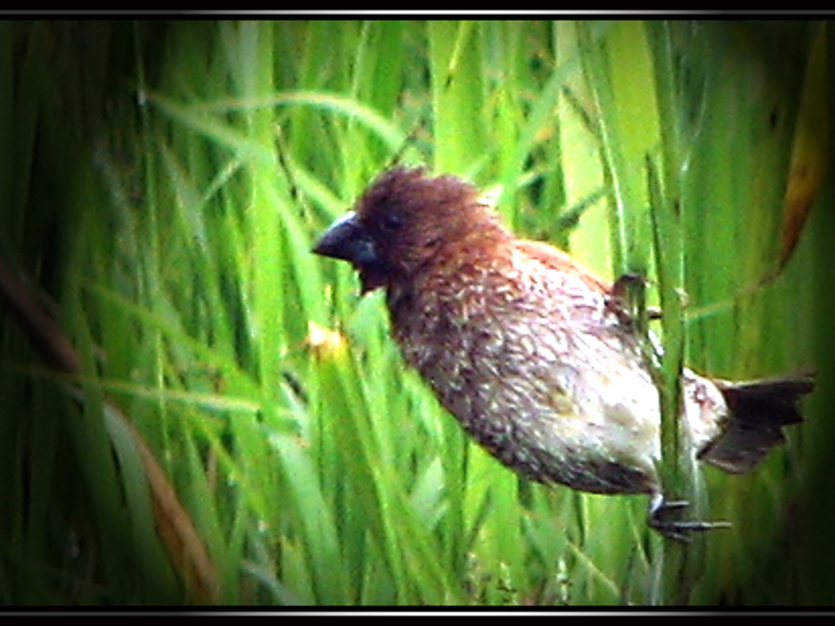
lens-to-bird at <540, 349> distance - 47 centimetres.
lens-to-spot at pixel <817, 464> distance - 48 centimetres.
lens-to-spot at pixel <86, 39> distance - 48 centimetres.
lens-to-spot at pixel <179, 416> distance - 48 centimetres.
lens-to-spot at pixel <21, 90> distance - 48 centimetres.
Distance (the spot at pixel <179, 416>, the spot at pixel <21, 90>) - 7 centimetres.
